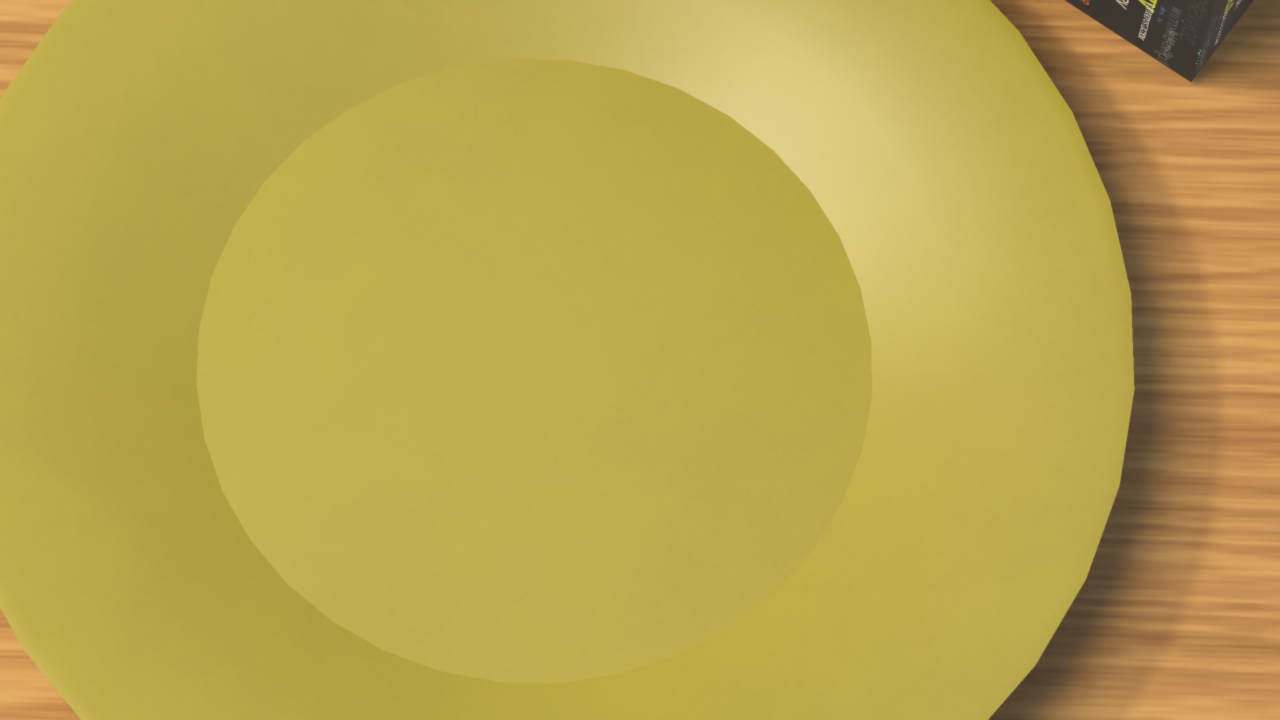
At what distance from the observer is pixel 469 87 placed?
897mm

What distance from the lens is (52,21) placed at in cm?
90.4

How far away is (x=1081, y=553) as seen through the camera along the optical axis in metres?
0.849

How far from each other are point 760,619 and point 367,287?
3.76 inches

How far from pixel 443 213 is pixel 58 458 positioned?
0.086m

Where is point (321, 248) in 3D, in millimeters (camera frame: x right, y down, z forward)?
(-58, -20, 883)

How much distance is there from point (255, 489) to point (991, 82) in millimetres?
154

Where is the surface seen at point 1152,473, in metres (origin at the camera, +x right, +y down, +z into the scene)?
(0.093, 0.021, 0.875)

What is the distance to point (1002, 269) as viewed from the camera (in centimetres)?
87.6

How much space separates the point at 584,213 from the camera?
0.887 meters

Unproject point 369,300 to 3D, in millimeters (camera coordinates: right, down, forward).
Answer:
(-49, -11, 880)

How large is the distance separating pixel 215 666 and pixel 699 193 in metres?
0.128

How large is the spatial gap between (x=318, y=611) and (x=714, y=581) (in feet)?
0.231

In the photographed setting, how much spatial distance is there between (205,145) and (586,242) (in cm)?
7.2

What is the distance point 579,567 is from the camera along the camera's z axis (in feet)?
2.825

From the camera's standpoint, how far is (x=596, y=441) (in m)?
0.870

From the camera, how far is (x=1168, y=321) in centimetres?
88.7

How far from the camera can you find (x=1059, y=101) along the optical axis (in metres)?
0.883
